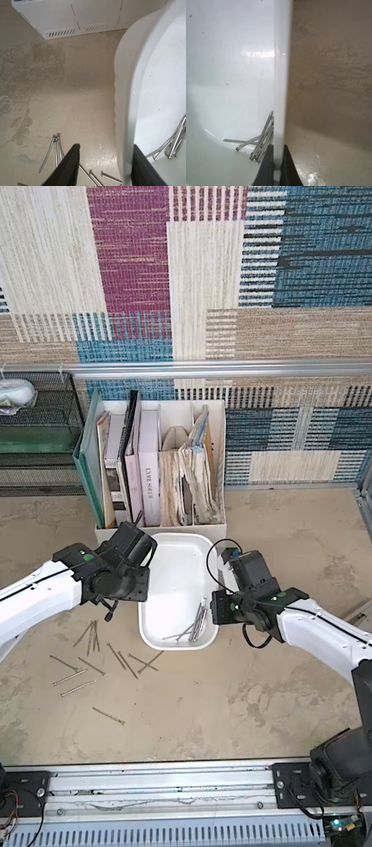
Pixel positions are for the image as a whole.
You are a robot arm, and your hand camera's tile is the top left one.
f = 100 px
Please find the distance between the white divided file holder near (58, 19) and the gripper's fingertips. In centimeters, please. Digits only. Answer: 21.1
